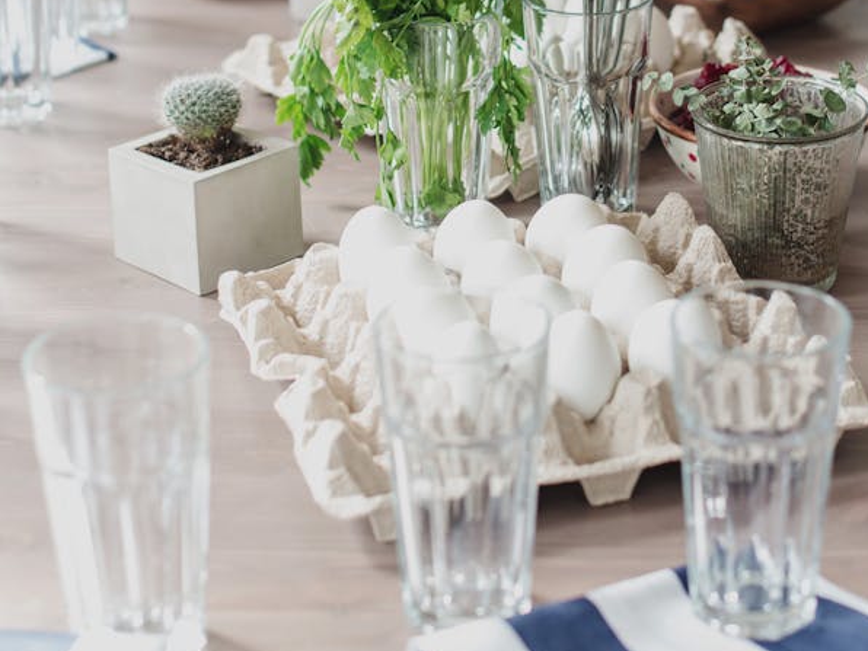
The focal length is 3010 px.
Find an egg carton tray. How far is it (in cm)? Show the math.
Pixel: (347, 398)
Edge pixels: (259, 375), (849, 369)
Apparent size = sqrt((849 - 259)^2 + (375 - 369)^2) = 590 px
Real size ≈ 28.4 cm
Depth = focal length * real size / apparent size = 3010 * 28.4 / 590 = 144.9 cm
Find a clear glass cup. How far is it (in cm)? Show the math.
Pixel: (758, 452)
Edge pixels: (750, 635), (763, 283)
Apparent size = sqrt((763 - 750)^2 + (635 - 283)^2) = 352 px
Real size ≈ 15.4 cm
Depth = focal length * real size / apparent size = 3010 * 15.4 / 352 = 131.7 cm
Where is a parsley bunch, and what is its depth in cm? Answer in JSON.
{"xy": [389, 8], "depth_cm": 160.3}
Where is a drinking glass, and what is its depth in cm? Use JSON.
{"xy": [125, 472], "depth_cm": 128.9}
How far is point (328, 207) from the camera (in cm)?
169.9
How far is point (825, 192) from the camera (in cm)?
156.8
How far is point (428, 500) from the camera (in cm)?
130.8
